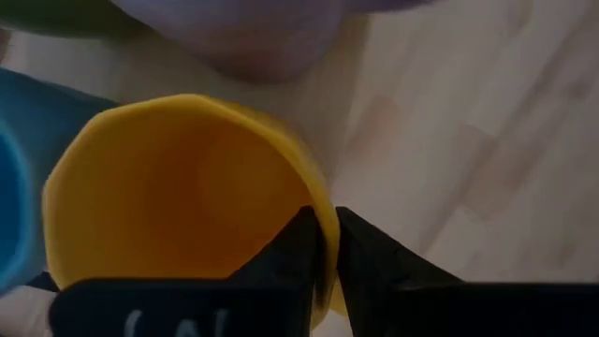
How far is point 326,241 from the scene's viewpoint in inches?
3.49

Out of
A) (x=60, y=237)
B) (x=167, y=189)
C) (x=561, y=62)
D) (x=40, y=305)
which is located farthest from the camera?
(x=40, y=305)

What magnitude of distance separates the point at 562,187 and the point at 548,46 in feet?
0.486

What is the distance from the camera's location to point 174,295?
34 millimetres

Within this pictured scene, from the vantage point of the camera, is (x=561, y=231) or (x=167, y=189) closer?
(x=167, y=189)

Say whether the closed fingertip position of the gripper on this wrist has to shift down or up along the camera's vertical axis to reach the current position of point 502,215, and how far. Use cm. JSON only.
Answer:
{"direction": "down", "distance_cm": 3.0}

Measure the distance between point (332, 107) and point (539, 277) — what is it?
0.302 metres

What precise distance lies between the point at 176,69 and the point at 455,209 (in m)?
0.330

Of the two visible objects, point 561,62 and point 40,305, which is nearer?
point 561,62

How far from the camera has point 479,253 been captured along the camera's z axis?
1.099 feet

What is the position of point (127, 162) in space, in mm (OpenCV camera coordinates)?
(-61, -3, 107)

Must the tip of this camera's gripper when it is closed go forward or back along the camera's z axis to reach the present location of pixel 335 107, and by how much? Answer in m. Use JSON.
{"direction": "forward", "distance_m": 0.204}

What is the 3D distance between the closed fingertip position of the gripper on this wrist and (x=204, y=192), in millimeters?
76

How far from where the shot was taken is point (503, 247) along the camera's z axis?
0.334 m

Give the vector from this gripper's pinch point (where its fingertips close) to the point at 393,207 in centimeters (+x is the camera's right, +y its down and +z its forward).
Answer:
(9.0, 2.0, 21.9)

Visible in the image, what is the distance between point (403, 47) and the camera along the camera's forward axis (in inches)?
11.98

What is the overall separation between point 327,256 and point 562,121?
0.354m

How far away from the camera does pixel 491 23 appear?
0.299 m

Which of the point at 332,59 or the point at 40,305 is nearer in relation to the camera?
the point at 332,59

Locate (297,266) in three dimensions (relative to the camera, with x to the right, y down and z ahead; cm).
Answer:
(-0.1, 2.0, 6.5)

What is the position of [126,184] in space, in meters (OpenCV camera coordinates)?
(-0.065, 0.005, 0.112)

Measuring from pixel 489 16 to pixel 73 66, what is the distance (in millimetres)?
425

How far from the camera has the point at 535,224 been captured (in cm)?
32.9

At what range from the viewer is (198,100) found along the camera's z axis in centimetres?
8.1

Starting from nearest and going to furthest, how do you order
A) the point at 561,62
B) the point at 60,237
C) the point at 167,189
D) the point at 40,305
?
the point at 60,237 < the point at 167,189 < the point at 561,62 < the point at 40,305

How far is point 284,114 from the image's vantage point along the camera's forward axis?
0.315 meters
